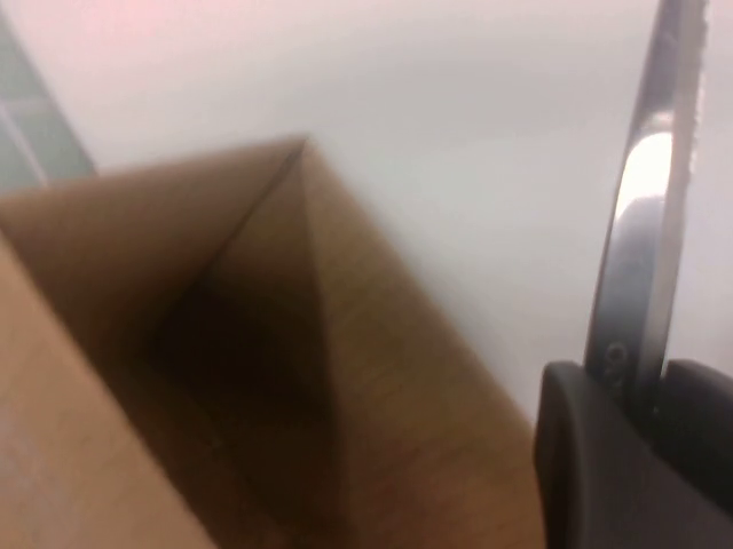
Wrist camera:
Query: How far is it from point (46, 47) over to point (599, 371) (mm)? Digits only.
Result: 360
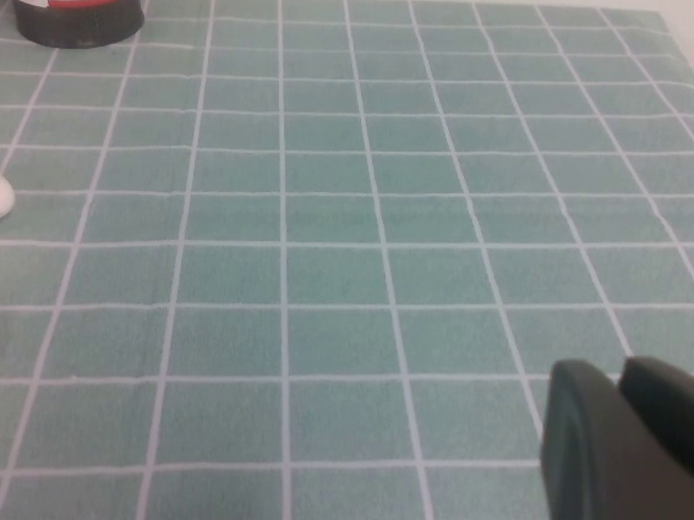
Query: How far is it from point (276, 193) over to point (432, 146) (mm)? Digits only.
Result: 98
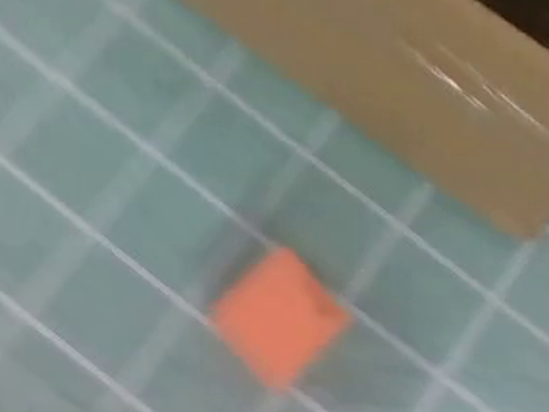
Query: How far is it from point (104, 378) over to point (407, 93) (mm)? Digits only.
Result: 159
